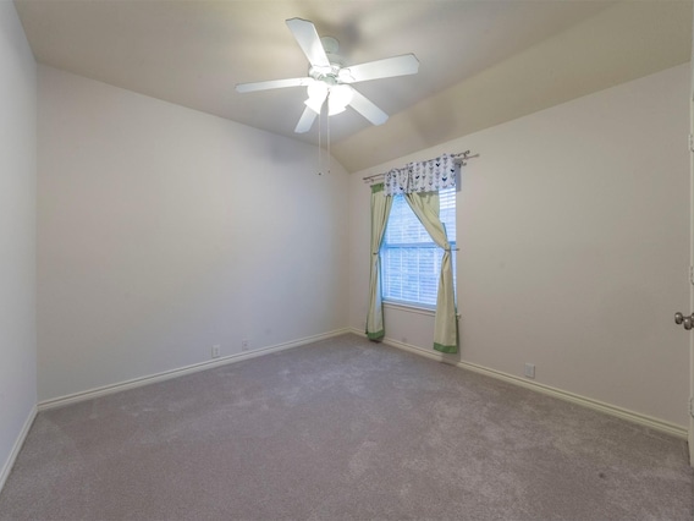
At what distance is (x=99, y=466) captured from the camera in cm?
168

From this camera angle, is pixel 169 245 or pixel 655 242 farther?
pixel 169 245

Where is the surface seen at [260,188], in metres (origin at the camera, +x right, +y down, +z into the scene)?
(-1.00, -0.82, 3.49)

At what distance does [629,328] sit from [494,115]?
2022 millimetres

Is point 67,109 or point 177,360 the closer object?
point 67,109

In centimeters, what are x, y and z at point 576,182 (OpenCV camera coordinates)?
(182, -62, 247)

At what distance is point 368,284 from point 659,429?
2.90m

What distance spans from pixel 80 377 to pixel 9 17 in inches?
96.0

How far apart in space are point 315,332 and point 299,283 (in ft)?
2.35

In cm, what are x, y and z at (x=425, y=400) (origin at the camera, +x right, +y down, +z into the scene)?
(64, 114, 251)

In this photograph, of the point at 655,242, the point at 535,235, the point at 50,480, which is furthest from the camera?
the point at 535,235

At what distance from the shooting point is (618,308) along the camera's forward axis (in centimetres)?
229

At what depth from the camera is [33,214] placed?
7.16 feet

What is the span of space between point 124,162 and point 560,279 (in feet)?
12.6

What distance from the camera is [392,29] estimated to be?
1.97 m

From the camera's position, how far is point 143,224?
2.70 metres

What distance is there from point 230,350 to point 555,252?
324cm

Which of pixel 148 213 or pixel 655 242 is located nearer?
pixel 655 242

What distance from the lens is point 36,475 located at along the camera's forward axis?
161 cm

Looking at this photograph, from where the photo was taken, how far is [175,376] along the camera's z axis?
287 cm

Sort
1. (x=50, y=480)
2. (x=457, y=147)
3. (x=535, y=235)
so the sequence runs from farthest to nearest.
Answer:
(x=457, y=147) → (x=535, y=235) → (x=50, y=480)

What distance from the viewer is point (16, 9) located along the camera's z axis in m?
1.77

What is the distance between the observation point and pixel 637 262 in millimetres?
2216
